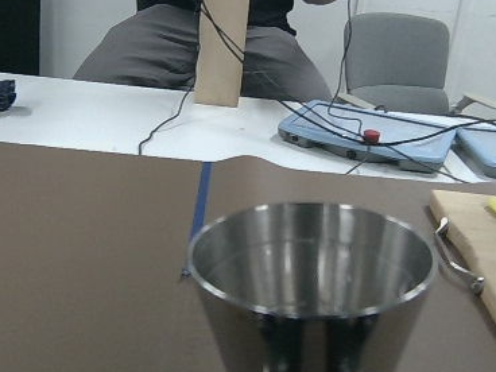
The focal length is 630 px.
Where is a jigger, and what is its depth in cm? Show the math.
Location: (330, 355)
Opposite edges: (213, 332), (410, 332)
Size in the image = 410 - 213 = 197 px
Physical size: about 5.9 cm
Depth = focal length * physical size / size in the image = 630 * 5.9 / 197 = 18.9 cm
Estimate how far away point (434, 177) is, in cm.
102.9
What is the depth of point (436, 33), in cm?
218.6
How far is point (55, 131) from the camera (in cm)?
105.5
